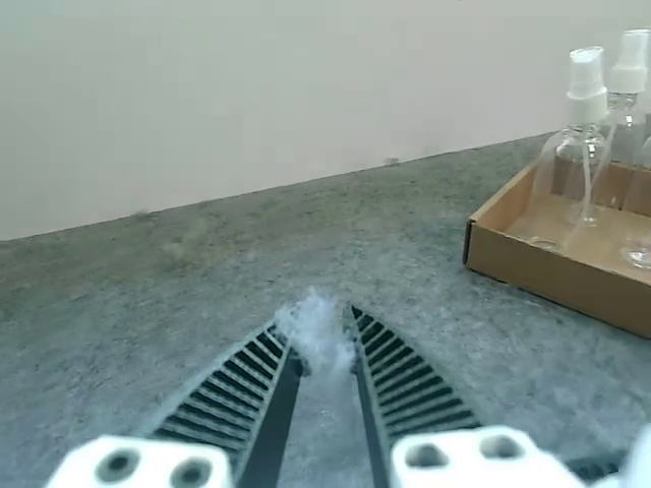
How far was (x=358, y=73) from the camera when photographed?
1.451ft

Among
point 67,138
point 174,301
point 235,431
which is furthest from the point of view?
point 67,138

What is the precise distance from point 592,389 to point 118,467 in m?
0.258

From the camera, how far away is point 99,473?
2.84 inches

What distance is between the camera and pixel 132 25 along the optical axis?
36.7cm

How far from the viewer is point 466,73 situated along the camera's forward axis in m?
0.479

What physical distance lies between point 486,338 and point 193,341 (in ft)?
0.622

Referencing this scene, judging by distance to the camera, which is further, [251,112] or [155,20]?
[251,112]

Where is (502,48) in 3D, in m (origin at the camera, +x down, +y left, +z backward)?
(-0.199, -0.185, -0.479)

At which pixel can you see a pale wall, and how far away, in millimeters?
[255, 82], 417 millimeters

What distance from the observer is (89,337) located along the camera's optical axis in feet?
1.039

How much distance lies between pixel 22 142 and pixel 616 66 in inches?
17.95

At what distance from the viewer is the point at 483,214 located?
1.094ft

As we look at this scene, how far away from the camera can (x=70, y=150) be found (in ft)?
1.307

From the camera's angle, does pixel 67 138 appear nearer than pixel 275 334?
No

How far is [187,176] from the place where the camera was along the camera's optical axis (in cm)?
44.2

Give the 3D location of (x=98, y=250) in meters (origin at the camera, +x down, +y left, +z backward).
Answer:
(0.009, 0.201, -0.411)

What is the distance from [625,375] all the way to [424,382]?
0.226 metres
